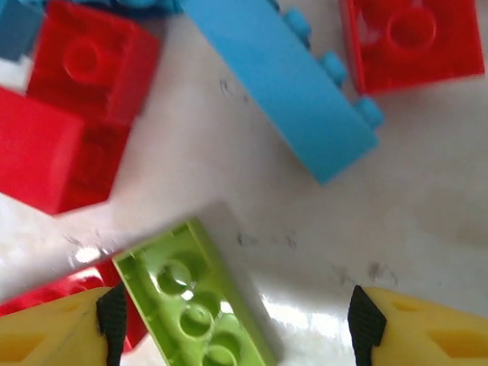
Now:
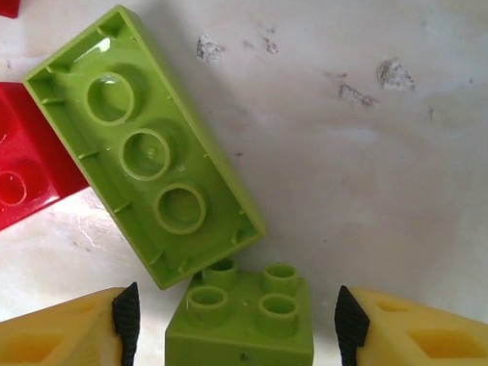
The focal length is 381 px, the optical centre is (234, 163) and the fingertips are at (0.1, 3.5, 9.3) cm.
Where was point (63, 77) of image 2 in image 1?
[142, 261]
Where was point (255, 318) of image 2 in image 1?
out of view
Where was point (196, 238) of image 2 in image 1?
out of view
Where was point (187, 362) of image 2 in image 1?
out of view
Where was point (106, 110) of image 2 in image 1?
[169, 286]
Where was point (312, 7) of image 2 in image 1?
[324, 220]
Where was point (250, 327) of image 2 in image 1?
out of view
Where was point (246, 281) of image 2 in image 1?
out of view
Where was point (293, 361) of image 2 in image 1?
out of view
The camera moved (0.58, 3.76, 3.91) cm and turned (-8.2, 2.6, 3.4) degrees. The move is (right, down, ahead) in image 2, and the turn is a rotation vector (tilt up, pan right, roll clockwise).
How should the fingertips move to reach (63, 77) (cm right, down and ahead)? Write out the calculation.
In image 1: (142, 261)
Lens distortion: small
With the camera's turn undone = (142, 261) rotated by (8.2, -2.6, -3.4) degrees = (131, 211)
Shift in y = 211 - 77 = 134 px
Pixels from centre = 211 - 163 = 48 px
Depth = (focal length * move down - pixels from centre * move ahead) / shift = (381 * 3.76 - 48 * 3.91) / 134 = (1432.56 - 187.68) / 134 = 1244.88 / 134 = 9.3 cm
Right of the camera = (x - centre x) * depth / focal length = (63 - 234) * 9.3 / 381 = -4.2 cm
Down from the camera = (y - centre y) * depth / focal length = (77 - 163) * 9.3 / 381 = -2.1 cm
From the fingertips = (right, down, depth) - fingertips = (-4.2, -2.1, 9.3) - (0.1, 3.5, 9.3) = (-4.3, -5.6, 0.0) cm
Between the fingers? no
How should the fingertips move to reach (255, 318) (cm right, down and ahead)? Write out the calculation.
In image 1: out of view, so can't triangulate
Depth by eye: about 8.6 cm
Right of the camera = (x - centre x) * depth / focal length = (255 - 234) * 8.6 / 381 = 0.5 cm
Down from the camera = (y - centre y) * depth / focal length = (318 - 163) * 8.6 / 381 = 3.5 cm
From the fingertips = (right, down, depth) - fingertips = (0.5, 3.5, 8.6) - (0.1, 3.5, 9.3) = (0.4, 0.0, -0.7) cm
Between the fingers? yes
